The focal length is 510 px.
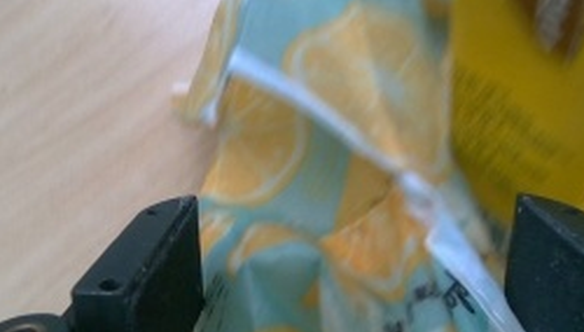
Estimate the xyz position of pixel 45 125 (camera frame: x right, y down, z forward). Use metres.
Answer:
(-0.120, -0.020, 0.250)

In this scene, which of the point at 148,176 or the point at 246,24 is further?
the point at 148,176

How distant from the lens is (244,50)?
11.9 cm

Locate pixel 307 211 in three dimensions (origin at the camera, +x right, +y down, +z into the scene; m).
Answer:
(0.004, 0.012, 0.134)

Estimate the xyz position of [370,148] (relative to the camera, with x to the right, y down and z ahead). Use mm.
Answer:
(19, -4, 120)

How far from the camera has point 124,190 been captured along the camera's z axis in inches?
8.41

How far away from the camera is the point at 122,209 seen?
8.18 inches

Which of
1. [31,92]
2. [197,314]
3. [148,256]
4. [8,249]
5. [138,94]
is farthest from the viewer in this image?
[31,92]

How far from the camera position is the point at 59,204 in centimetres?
21.8

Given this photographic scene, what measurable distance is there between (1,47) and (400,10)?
0.839ft

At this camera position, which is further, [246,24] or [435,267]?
[246,24]

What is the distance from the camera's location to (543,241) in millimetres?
84

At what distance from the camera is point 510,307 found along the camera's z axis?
0.092 metres

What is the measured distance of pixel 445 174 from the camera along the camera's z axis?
0.395ft

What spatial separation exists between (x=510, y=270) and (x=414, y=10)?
76 millimetres

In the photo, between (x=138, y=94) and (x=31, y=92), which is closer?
(x=138, y=94)

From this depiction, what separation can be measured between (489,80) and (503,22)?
0.053 ft

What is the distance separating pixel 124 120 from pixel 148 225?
0.525 ft

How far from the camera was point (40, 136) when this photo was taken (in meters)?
0.245

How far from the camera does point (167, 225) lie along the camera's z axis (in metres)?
0.089

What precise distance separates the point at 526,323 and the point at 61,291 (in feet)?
0.550

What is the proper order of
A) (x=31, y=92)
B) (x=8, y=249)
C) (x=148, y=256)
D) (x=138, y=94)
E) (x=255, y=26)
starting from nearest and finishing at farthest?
(x=148, y=256) → (x=255, y=26) → (x=8, y=249) → (x=138, y=94) → (x=31, y=92)

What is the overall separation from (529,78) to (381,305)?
58 millimetres
